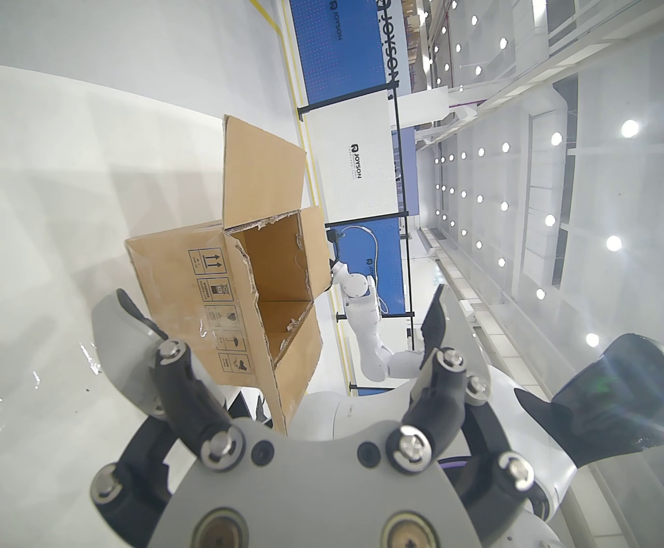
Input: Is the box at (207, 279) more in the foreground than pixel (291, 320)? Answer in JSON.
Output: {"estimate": true}
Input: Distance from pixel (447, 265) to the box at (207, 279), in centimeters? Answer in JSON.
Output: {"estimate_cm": 782}
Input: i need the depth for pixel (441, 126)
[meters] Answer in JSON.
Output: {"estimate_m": 5.91}
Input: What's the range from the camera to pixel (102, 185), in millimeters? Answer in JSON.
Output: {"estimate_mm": 306}
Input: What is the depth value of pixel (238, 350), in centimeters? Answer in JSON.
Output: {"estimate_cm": 34}
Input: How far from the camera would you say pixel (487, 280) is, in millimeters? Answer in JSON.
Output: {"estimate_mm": 6353}
